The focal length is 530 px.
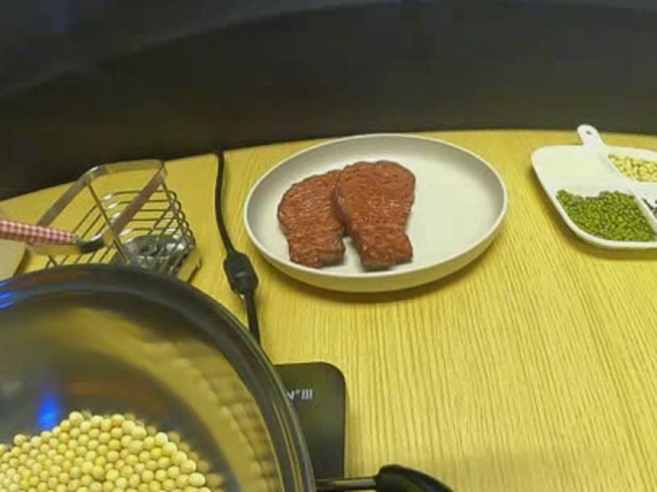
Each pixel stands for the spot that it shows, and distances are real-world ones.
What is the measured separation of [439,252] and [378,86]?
0.237 metres

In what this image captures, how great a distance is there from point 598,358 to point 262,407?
0.241 metres

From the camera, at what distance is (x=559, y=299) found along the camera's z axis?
332 millimetres

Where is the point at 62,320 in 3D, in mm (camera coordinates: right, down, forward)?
(-116, 30, 202)

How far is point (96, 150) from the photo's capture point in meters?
0.561

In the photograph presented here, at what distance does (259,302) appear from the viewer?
37.1 centimetres

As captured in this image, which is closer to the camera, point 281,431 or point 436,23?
point 281,431

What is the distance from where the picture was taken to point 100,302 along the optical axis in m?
0.195

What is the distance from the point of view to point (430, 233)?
40.1 centimetres

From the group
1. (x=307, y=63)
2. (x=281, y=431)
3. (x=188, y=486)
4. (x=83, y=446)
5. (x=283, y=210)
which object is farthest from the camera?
(x=307, y=63)

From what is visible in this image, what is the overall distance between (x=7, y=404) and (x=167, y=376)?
3.74 inches

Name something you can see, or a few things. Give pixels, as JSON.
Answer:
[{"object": "wire basket", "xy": [113, 215]}]

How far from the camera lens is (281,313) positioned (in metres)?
0.358

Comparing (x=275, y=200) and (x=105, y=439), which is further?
(x=275, y=200)

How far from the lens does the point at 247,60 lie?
49.1 centimetres

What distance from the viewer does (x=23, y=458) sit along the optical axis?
190 millimetres

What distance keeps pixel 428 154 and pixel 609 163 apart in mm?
173

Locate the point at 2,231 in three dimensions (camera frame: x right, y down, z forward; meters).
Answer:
(-0.195, -0.022, 0.271)
